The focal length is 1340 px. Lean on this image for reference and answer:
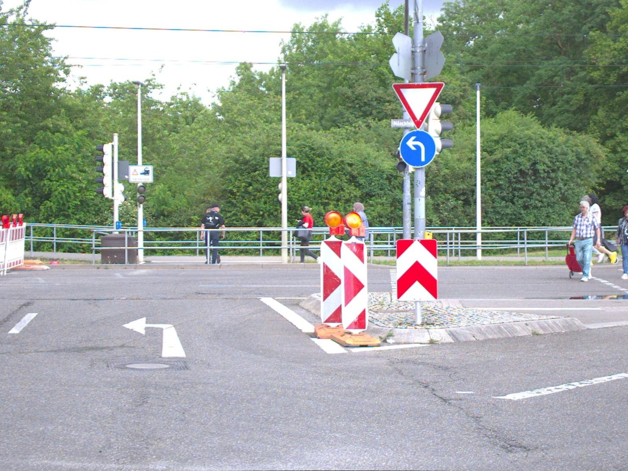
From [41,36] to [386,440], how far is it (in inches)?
1919

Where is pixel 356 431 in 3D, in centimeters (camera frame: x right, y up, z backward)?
(30, -140, -966)

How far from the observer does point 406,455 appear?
875 cm

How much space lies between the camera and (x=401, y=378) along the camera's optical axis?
42.1 ft

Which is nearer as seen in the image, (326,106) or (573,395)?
(573,395)

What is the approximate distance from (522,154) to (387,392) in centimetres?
4185

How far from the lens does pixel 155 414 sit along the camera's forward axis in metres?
10.4

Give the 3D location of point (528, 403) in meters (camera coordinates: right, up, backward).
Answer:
(1.78, -1.39, -11.15)

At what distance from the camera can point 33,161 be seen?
49444mm

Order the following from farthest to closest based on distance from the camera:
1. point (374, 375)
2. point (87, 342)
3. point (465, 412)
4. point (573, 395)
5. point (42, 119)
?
point (42, 119) > point (87, 342) > point (374, 375) > point (573, 395) > point (465, 412)

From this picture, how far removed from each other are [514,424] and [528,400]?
1.33 metres

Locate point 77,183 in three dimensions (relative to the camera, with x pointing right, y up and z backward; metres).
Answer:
(-8.69, 1.89, -49.66)

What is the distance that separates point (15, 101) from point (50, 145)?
2.04 meters

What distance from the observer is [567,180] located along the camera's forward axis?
53.2 m

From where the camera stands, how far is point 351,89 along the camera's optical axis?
72.0m

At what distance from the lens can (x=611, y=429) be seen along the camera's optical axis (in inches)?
388

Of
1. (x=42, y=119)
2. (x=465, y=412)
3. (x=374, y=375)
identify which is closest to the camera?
(x=465, y=412)

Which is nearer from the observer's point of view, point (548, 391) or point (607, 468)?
point (607, 468)

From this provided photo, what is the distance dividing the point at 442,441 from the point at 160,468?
2.13 m

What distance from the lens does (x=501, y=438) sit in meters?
9.45

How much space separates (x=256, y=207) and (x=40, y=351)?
34.7 m

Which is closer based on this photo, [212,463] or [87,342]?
[212,463]

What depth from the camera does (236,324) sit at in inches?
726
